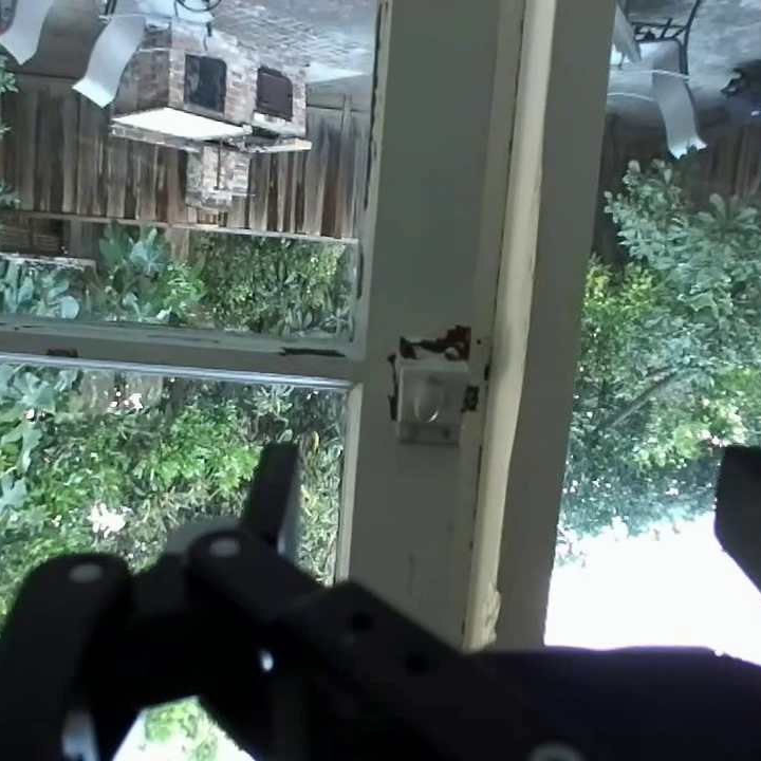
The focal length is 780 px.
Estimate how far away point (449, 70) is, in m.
0.331
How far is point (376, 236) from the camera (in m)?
0.340
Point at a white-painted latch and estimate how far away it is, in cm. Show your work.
Position in the image: (434, 400)
Opposite edges: (434, 338), (434, 443)
Size in pixels = 443 - 338 = 105 px
Real size ≈ 4.7 cm
Distance from the camera = focal length * real size / size in pixels = 780 * 4.7 / 105 = 34.9 cm
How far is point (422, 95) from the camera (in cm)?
33.3
